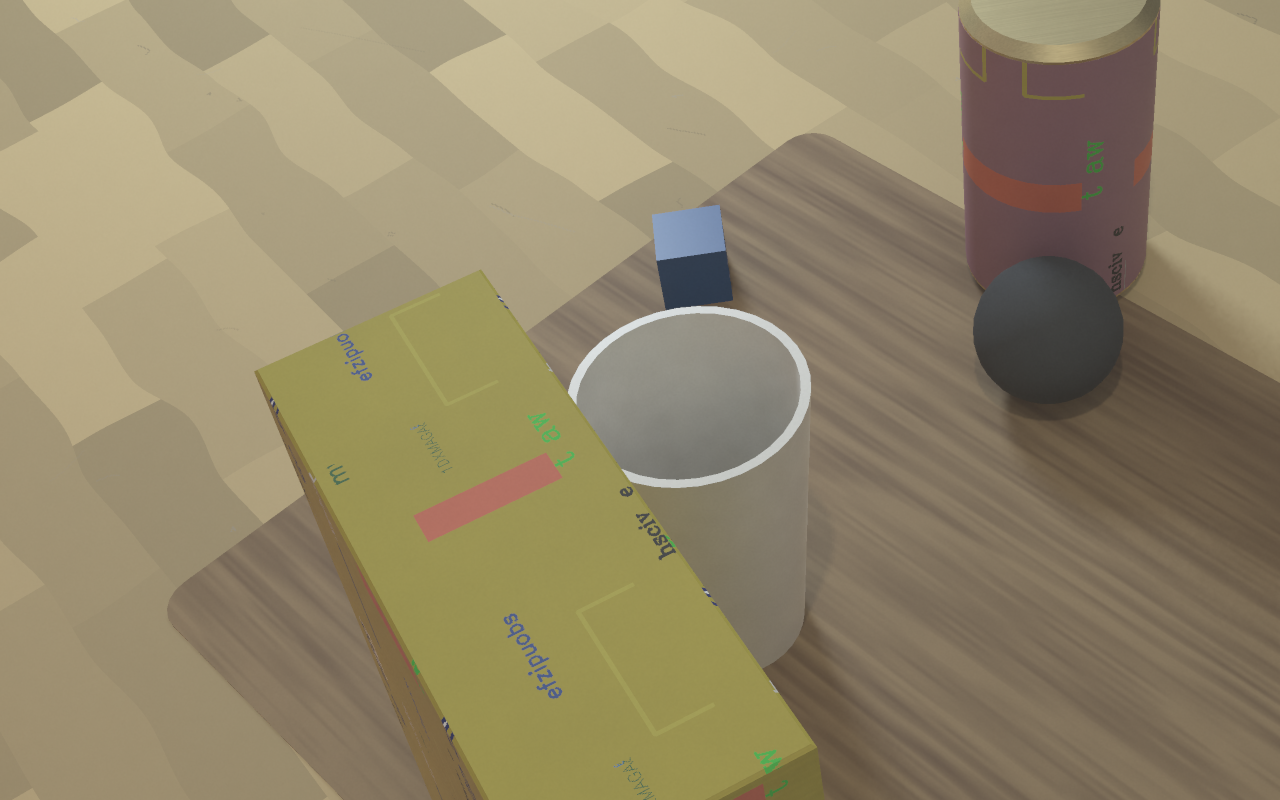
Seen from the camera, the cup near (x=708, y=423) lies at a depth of 624 millimeters.
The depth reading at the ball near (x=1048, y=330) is 656 millimeters.
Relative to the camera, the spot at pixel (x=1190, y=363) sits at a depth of 696 millimeters.
